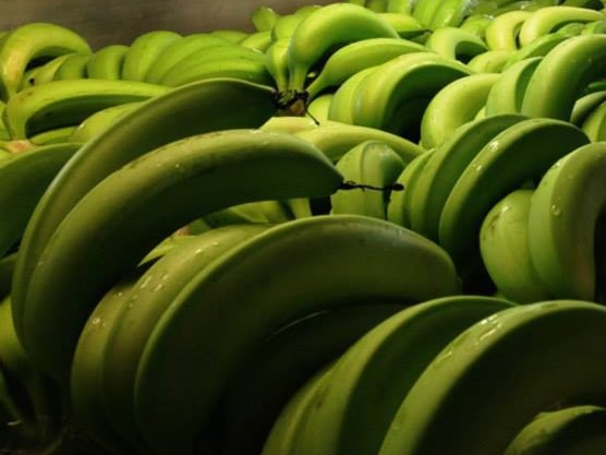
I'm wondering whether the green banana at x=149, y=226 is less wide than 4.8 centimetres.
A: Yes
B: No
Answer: A: Yes
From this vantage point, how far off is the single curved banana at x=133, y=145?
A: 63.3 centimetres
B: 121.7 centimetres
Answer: A: 63.3 centimetres
